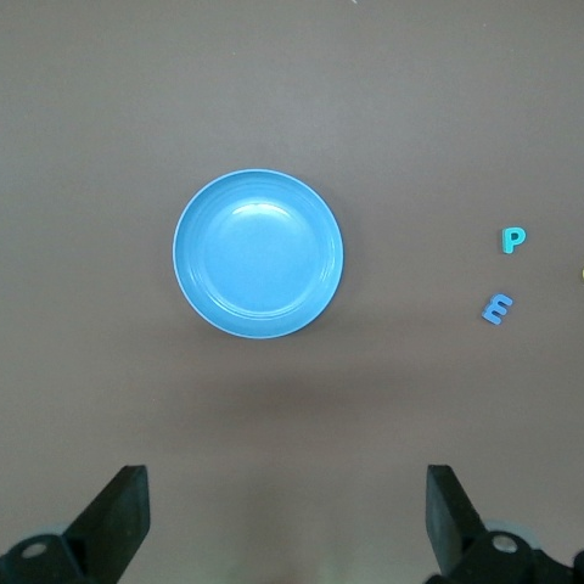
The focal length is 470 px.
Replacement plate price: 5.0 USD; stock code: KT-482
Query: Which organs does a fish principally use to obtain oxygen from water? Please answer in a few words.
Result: Its gills
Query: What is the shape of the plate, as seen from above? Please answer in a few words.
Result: Round, like a circle
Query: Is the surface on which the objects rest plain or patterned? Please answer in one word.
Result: Plain
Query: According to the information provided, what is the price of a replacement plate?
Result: The price of a replacement plate is 5.0 USD.
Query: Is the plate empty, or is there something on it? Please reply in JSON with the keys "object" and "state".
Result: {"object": "plate", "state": "empty"}
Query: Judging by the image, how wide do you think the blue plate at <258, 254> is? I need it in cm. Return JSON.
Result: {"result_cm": 19.8}
